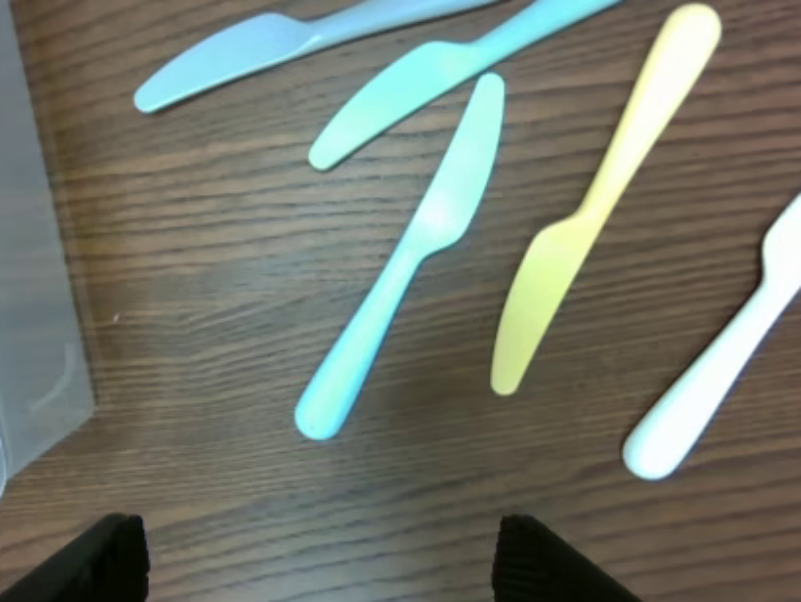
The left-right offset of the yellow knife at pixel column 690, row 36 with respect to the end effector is 0.15 m to the right.
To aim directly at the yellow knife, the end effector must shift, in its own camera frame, up.
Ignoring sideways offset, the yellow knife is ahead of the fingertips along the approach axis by 0.20 m.
